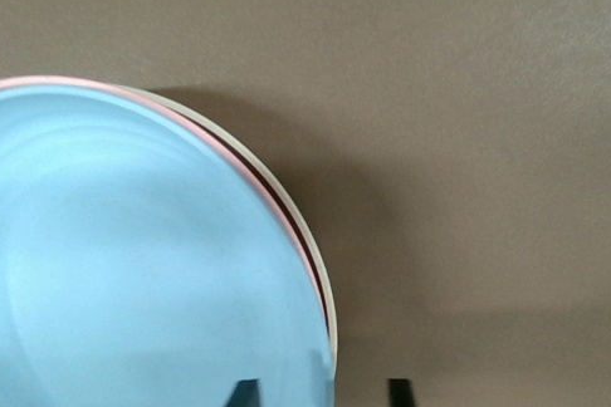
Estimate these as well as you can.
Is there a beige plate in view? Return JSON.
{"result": true}
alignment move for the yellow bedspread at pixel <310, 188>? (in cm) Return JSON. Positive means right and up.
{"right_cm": null, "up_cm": null}
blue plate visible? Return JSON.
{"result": true}
